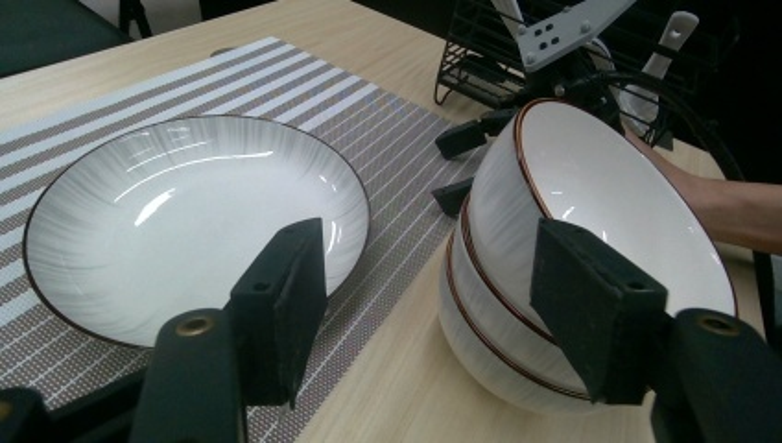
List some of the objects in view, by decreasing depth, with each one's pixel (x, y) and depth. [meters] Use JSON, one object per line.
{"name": "striped placemat", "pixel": [388, 139], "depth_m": 0.365}
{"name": "white plate", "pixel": [155, 224], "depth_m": 0.251}

